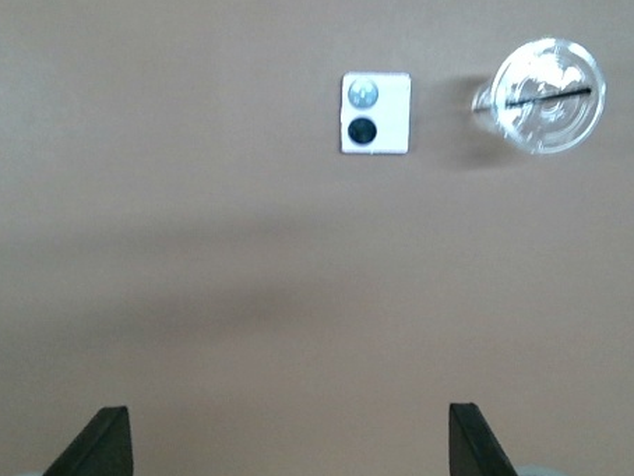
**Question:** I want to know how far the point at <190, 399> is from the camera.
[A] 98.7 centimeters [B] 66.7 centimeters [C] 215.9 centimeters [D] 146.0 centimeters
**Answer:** [B] 66.7 centimeters

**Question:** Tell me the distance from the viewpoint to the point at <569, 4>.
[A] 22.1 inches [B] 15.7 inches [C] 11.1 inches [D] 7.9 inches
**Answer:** [A] 22.1 inches

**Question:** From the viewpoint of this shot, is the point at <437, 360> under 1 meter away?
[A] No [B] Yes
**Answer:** [B] Yes

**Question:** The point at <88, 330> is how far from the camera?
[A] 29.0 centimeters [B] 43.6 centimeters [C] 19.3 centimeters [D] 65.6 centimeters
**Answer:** [D] 65.6 centimeters

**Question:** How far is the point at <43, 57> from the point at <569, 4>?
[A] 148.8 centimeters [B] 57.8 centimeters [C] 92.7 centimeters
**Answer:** [B] 57.8 centimeters

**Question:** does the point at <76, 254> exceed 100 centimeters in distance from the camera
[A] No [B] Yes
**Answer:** [A] No

